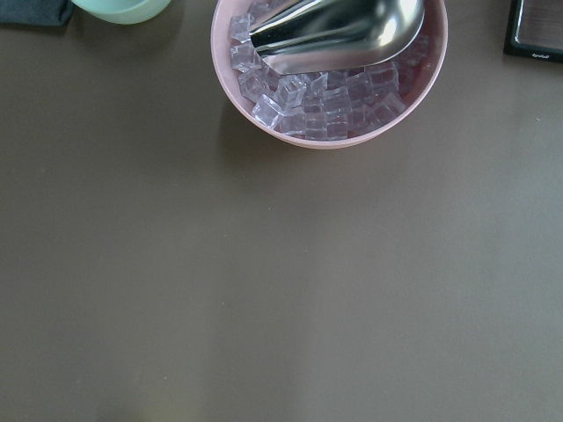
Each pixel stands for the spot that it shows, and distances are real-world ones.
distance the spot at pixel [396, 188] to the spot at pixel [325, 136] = 0.10 metres
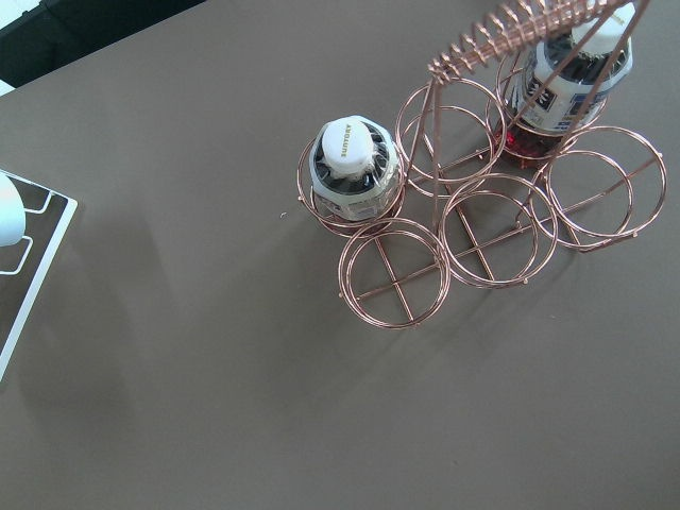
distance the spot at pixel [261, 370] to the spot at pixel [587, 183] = 0.37 metres
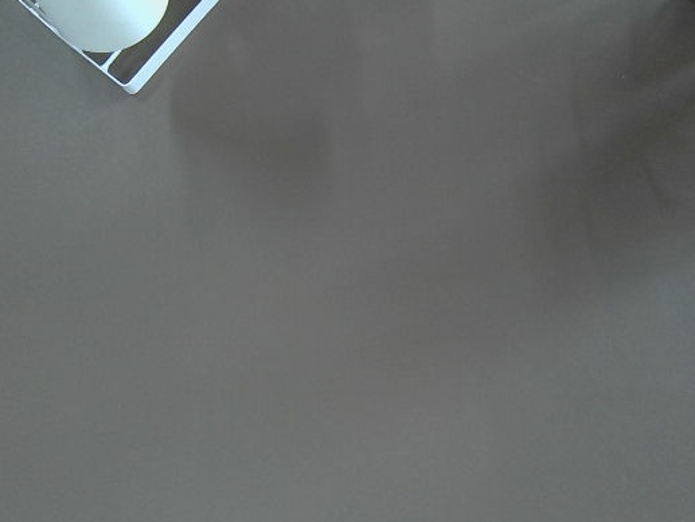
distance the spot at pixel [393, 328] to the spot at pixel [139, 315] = 0.18 metres
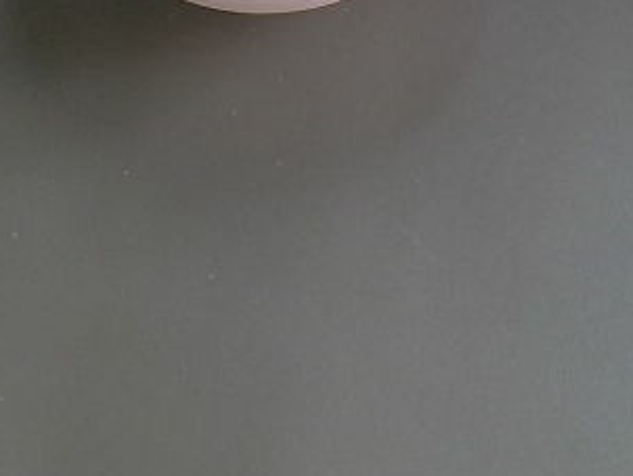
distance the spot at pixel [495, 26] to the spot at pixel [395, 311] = 0.12 metres
